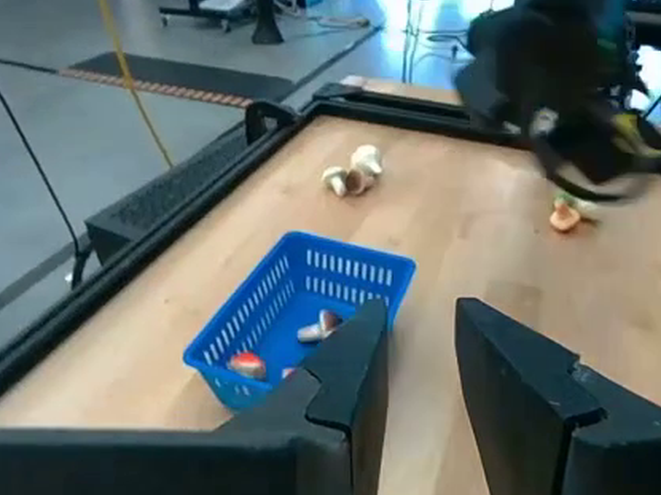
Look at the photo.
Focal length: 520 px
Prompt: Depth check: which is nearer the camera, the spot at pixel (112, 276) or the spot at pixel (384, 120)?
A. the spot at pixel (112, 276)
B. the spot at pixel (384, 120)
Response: A.

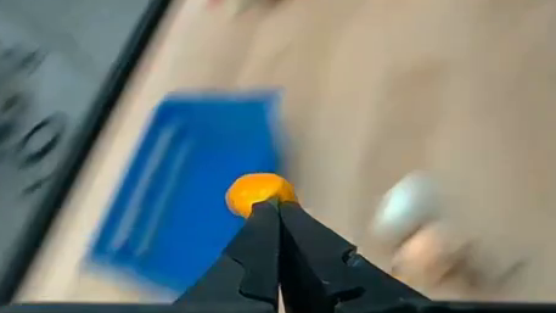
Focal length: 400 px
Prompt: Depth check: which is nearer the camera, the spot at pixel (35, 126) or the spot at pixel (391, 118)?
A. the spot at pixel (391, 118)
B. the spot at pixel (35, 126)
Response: A.

